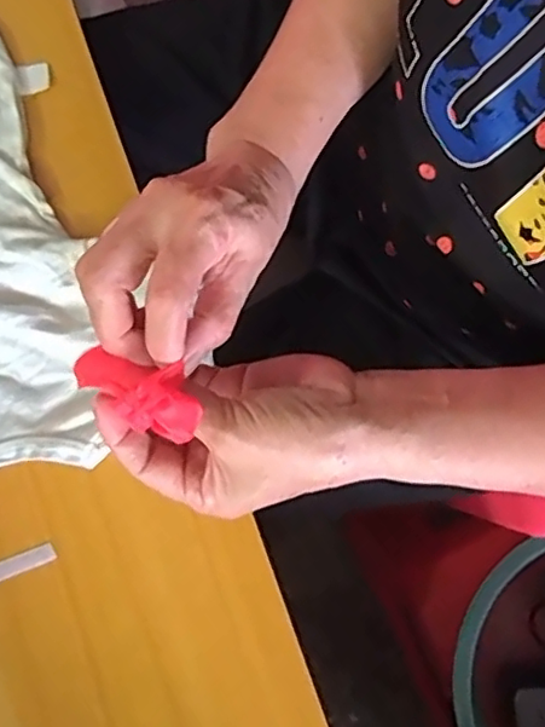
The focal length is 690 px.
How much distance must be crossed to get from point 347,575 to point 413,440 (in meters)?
0.706

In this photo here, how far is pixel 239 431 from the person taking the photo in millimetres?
307

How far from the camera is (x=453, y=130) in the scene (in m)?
0.280

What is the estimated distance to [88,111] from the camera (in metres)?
0.430

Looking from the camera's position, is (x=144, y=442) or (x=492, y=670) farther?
(x=492, y=670)

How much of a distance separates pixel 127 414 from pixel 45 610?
16.8cm

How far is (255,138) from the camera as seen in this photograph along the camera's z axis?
35.6 cm

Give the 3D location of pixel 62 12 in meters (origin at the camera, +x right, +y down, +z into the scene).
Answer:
(-0.137, -0.228, 0.432)

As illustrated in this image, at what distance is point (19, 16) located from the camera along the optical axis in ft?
1.434

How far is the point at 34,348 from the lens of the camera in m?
0.412

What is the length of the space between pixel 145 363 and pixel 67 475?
133mm

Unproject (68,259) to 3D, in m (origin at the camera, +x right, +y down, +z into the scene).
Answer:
(-0.123, -0.063, 0.415)

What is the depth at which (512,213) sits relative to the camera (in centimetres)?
27.6

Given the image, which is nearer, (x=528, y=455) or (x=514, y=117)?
(x=514, y=117)

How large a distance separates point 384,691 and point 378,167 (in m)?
0.731

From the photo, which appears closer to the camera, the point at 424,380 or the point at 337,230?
the point at 424,380

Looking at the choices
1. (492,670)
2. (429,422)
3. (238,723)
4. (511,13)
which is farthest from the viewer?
(492,670)

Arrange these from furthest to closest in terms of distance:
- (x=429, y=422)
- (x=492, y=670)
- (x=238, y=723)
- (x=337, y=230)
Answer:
1. (x=492, y=670)
2. (x=337, y=230)
3. (x=238, y=723)
4. (x=429, y=422)

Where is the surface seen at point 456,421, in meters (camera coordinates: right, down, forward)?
(0.085, 0.026, 0.321)

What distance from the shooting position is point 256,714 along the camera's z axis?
395 mm

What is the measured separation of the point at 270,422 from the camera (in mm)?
310

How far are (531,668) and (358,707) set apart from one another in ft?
1.255

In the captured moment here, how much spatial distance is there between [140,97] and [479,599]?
17.75 inches
